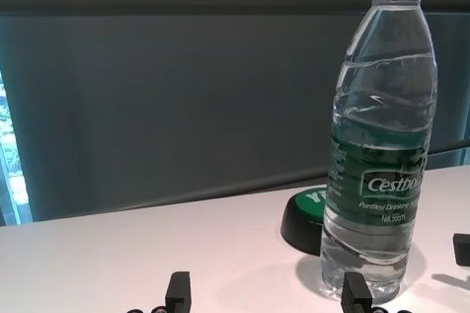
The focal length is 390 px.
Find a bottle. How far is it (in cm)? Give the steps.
Pixel: (380, 139)
Edges: (332, 118), (430, 135)
Apparent size = sqrt((430 - 332)**2 + (135 - 118)**2) = 99 px
Actual size ~ 6.1 cm
Distance from the camera = focal length * actual size / apparent size = 390 * 6.1 / 99 = 24.0 cm
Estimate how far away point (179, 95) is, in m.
0.822
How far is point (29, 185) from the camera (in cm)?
79.1
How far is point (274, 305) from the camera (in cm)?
28.3
